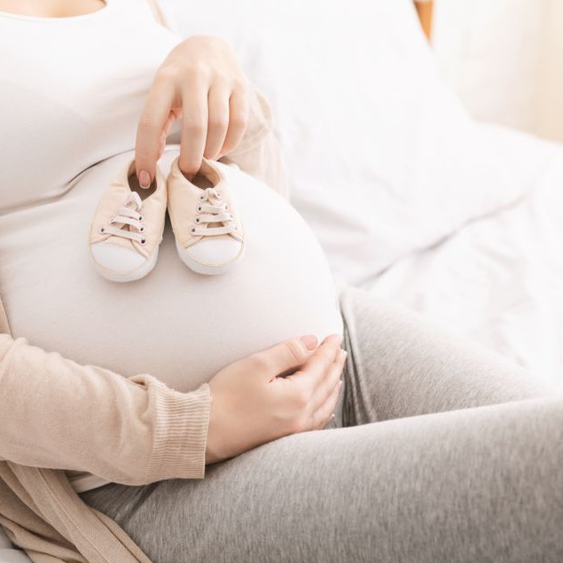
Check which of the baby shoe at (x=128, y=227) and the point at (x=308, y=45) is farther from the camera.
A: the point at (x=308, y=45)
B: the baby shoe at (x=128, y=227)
A
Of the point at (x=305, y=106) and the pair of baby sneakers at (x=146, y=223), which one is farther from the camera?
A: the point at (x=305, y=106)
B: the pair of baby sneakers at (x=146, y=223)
A
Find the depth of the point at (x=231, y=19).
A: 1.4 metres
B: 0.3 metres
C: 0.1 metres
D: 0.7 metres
A
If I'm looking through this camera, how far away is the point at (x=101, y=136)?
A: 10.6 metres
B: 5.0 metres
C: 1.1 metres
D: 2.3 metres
C
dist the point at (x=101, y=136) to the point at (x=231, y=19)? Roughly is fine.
0.4 metres
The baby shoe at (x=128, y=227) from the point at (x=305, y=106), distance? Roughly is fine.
0.5 metres
